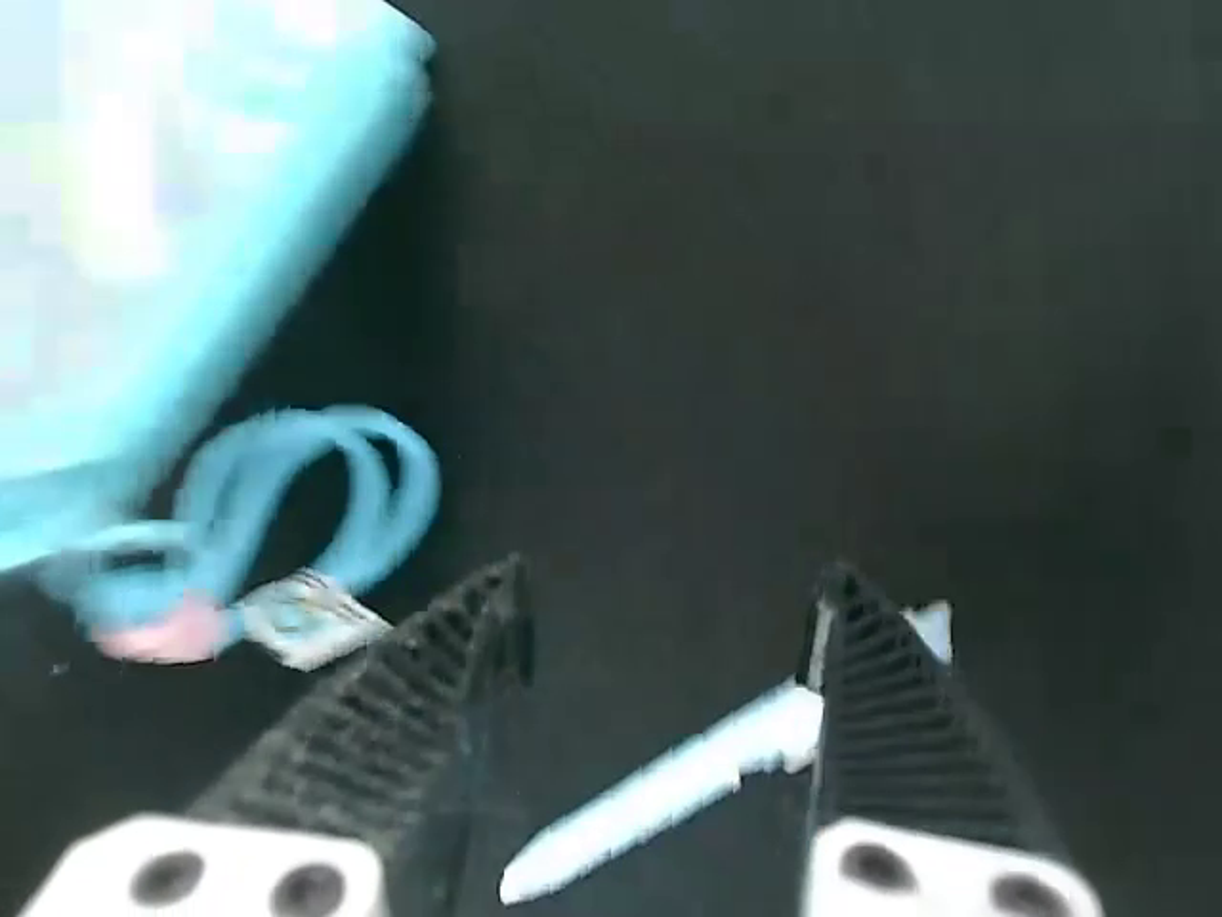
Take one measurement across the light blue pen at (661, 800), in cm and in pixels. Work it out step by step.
Physical size: about 1.9 cm
Edge pixels: (641, 766), (677, 825)
Size in the image = sqrt((677 - 641)^2 + (825 - 766)^2) = 69 px
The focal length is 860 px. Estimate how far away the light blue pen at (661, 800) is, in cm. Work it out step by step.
Distance from the camera = focal length * physical size / size in the image = 860 * 1.9 / 69 = 23.7 cm
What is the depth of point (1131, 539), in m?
0.252
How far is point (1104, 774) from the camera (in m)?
0.249
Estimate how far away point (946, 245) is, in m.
0.254
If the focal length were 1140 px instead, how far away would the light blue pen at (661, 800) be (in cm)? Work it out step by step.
Distance from the camera = focal length * physical size / size in the image = 1140 * 1.9 / 69 = 31.4 cm
